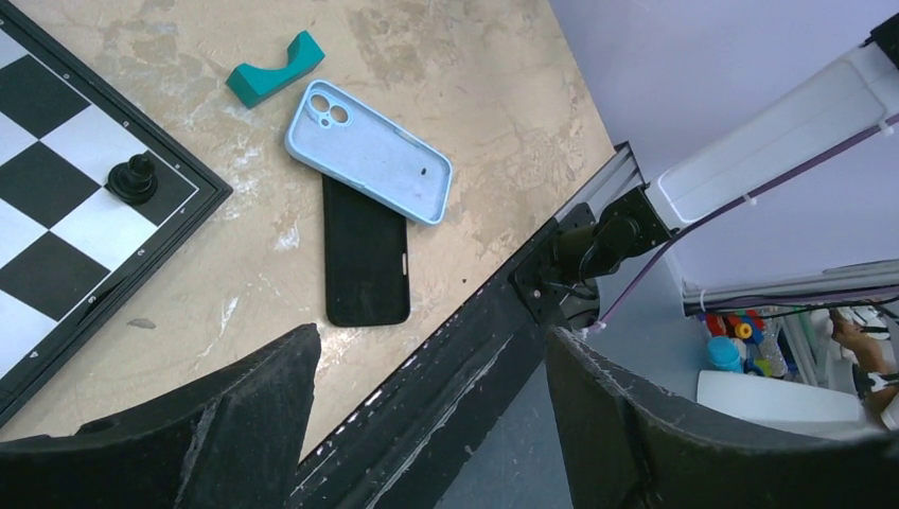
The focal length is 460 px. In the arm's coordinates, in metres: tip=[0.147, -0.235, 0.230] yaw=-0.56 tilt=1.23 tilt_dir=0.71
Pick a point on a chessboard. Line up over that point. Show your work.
Chessboard: at (52, 212)
Spot straight below the gripper: (236, 361)
Offset right in the image ≈ -0.110 m
Offset up in the image ≈ 0.072 m
Image right, in the arm's axes = (cos(yaw), sin(yaw)) = (cos(-0.56), sin(-0.56)) = (0.847, -0.531)
Image up, in the arm's axes = (-sin(yaw), cos(yaw)) = (0.531, 0.847)
Move = offset right · image right + offset up · image up = -0.110 · (0.847, -0.531) + 0.072 · (0.531, 0.847) = (-0.055, 0.119) m
New position = tip + move = (0.147, -0.235) + (-0.055, 0.119) = (0.092, -0.116) m
Distance to move = √((-0.055)² + 0.119²) = 0.131 m
Already lined up (within 0.02 m)? 0.131 ≥ 0.02, so no
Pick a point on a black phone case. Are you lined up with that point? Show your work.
Black phone case: at (365, 255)
Spot straight below the gripper: (236, 361)
Offset right in the image ≈ 0.091 m
Offset up in the image ≈ 0.091 m
Image right, in the arm's axes = (cos(yaw), sin(yaw)) = (cos(-0.56), sin(-0.56)) = (0.847, -0.531)
Image up, in the arm's axes = (-sin(yaw), cos(yaw)) = (0.531, 0.847)
Move = offset right · image right + offset up · image up = 0.091 · (0.847, -0.531) + 0.091 · (0.531, 0.847) = (0.125, 0.029) m
New position = tip + move = (0.147, -0.235) + (0.125, 0.029) = (0.272, -0.206) m
Distance to move = √(0.125² + 0.029²) = 0.128 m
Lined up (within 0.02 m)? 0.128 ≥ 0.02, so no
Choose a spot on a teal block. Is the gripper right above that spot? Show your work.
Teal block: at (275, 72)
Spot straight below the gripper: (236, 361)
Offset right in the image ≈ -0.009 m (as if seen from straight overhead; perspective puts the point's pixel right of the landing spot)
Offset up in the image ≈ 0.209 m
Image right, in the arm's axes = (cos(yaw), sin(yaw)) = (cos(-0.56), sin(-0.56)) = (0.847, -0.531)
Image up, in the arm's axes = (-sin(yaw), cos(yaw)) = (0.531, 0.847)
Move = offset right · image right + offset up · image up = -0.009 · (0.847, -0.531) + 0.209 · (0.531, 0.847) = (0.103, 0.182) m
New position = tip + move = (0.147, -0.235) + (0.103, 0.182) = (0.250, -0.053) m
Distance to move = √(0.103² + 0.182²) = 0.209 m
Lined up (within 0.02 m)? 0.209 ≥ 0.02, so no
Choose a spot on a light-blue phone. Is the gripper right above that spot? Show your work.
Light-blue phone: at (372, 153)
Spot straight below the gripper: (236, 361)
Offset right in the image ≈ 0.085 m
Offset up in the image ≈ 0.181 m
Image right, in the arm's axes = (cos(yaw), sin(yaw)) = (cos(-0.56), sin(-0.56)) = (0.847, -0.531)
Image up, in the arm's axes = (-sin(yaw), cos(yaw)) = (0.531, 0.847)
Move = offset right · image right + offset up · image up = 0.085 · (0.847, -0.531) + 0.181 · (0.531, 0.847) = (0.168, 0.108) m
New position = tip + move = (0.147, -0.235) + (0.168, 0.108) = (0.315, -0.127) m
Distance to move = √(0.168² + 0.108²) = 0.200 m
Lined up (within 0.02 m)? 0.200 ≥ 0.02, so no
